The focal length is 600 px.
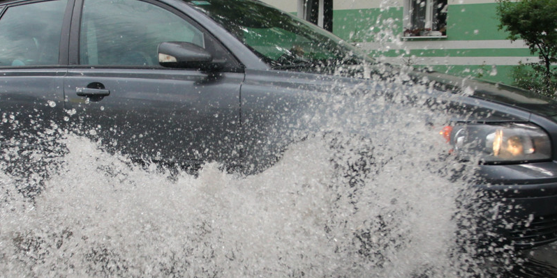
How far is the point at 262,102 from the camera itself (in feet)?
9.72

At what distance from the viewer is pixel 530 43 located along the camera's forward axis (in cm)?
1024

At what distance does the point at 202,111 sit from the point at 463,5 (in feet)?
43.4

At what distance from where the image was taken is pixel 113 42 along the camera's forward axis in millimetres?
3631

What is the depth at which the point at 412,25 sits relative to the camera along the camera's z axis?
15291mm

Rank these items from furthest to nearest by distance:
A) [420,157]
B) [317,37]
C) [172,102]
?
[317,37] > [172,102] > [420,157]

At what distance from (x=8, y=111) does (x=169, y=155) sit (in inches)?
56.9

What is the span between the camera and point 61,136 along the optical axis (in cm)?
367

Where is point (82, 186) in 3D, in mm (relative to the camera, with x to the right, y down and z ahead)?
(-1132, 274, 3425)

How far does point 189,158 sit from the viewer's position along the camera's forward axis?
314 centimetres

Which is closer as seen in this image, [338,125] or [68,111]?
[338,125]

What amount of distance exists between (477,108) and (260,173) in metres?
1.03

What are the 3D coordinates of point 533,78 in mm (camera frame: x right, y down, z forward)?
(4160, -996, 10122)

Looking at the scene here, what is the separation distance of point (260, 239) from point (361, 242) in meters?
0.47

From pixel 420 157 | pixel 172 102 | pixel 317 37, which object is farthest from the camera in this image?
pixel 317 37

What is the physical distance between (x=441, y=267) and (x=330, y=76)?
40.9 inches

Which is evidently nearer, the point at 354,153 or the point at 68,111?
the point at 354,153

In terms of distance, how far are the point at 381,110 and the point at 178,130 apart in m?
1.10

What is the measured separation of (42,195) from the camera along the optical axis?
3683 millimetres

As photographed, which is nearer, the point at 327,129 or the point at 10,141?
the point at 327,129

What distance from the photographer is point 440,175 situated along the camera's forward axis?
2627mm

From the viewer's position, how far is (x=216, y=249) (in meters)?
2.96

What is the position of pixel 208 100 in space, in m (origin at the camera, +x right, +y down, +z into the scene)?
(-0.36, -0.20, 3.12)
